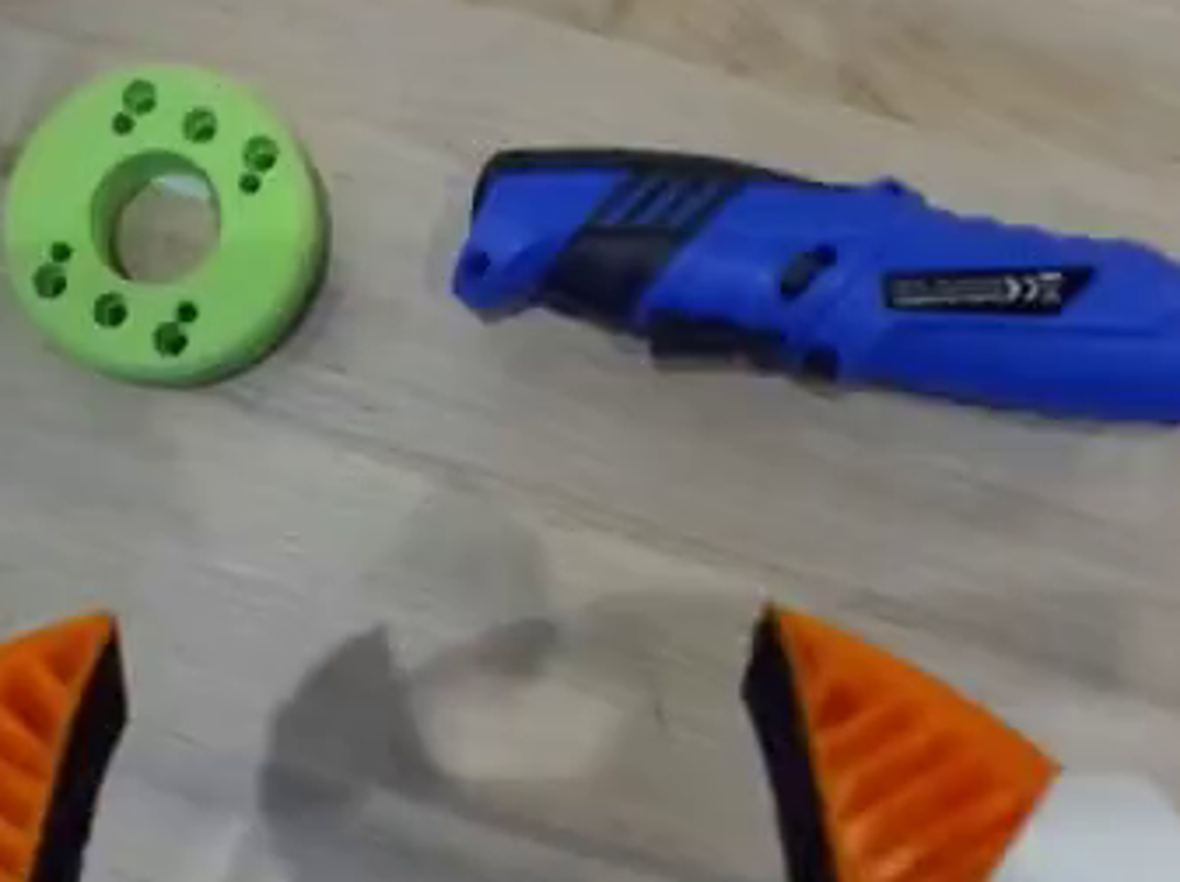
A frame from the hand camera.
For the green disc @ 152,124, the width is 9 cm.
